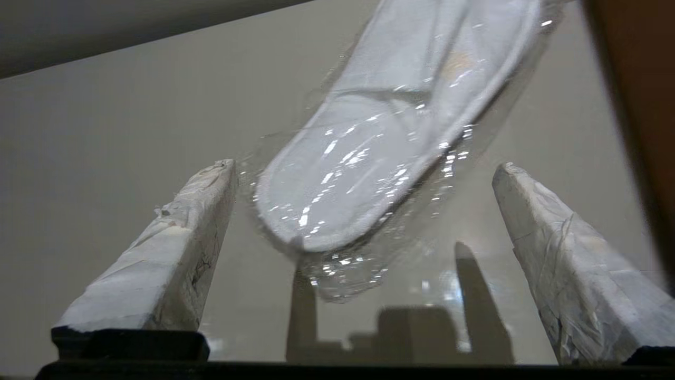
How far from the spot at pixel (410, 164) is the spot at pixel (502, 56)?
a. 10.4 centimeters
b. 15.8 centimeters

a. 10.4 centimeters

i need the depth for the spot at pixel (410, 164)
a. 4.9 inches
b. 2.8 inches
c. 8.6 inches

c. 8.6 inches

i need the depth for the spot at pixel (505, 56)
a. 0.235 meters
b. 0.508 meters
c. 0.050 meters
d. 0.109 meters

a. 0.235 meters

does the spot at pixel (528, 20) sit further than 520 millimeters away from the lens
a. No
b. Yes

a. No

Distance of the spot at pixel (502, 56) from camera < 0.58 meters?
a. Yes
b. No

a. Yes

